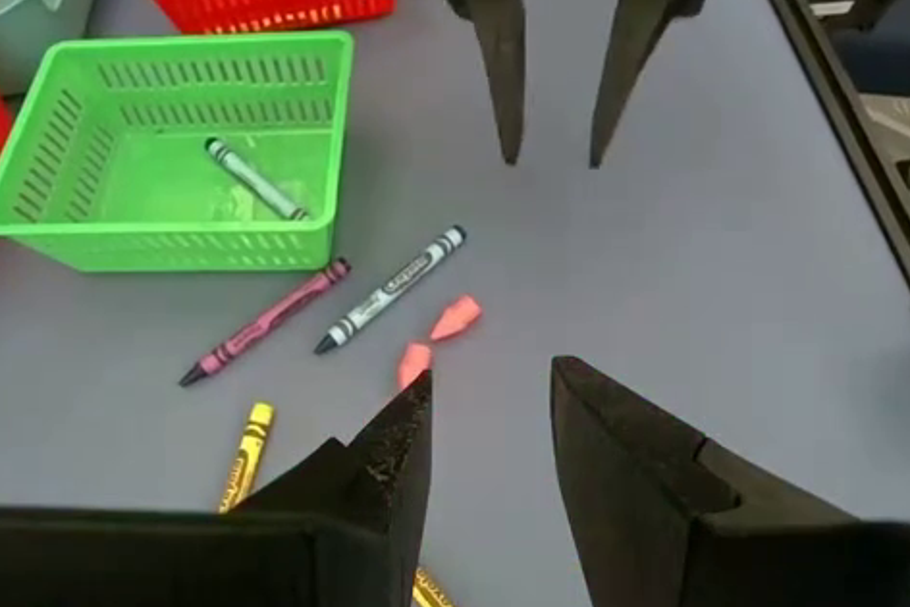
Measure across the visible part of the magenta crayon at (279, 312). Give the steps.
Physical span ≈ 9.0 cm
Opposite edges: (182, 384), (347, 263)
Span in the image = √((347 − 182)² + (384 − 263)²) = 205 px
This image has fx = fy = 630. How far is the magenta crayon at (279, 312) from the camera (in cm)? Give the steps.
Depth = focal length × physical span / span in the image = 630 × 9.0 / 205 = 27.7 cm
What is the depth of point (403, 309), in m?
0.289
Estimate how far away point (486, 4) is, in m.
0.225
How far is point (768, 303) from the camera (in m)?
0.280
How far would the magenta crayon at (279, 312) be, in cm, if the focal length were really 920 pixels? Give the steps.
Depth = focal length × physical span / span in the image = 920 × 9.0 / 205 = 40.4 cm
